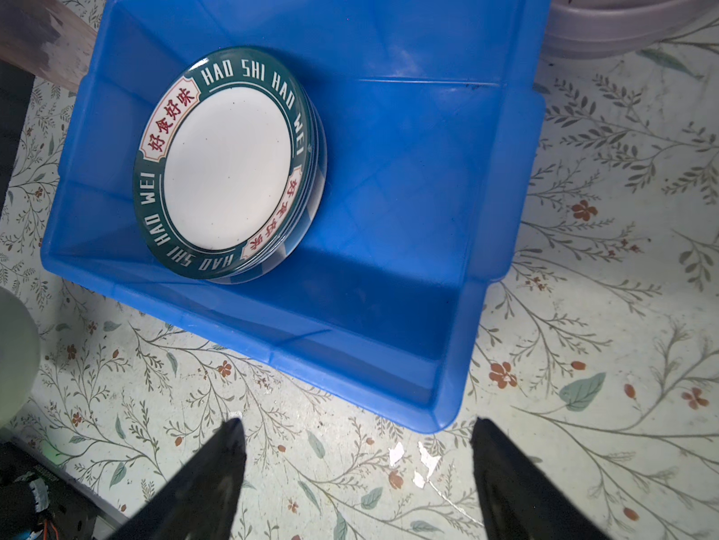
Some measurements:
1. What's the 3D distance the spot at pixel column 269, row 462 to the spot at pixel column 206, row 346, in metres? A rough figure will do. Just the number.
0.13
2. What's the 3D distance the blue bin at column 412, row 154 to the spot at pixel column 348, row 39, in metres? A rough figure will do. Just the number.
0.10
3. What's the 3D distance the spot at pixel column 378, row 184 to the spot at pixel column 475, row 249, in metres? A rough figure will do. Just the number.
0.14
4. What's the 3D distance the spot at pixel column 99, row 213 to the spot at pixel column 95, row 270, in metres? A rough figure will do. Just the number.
0.07
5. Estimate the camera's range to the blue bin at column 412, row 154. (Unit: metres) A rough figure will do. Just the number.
0.26
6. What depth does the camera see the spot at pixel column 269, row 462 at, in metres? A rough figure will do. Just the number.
0.28
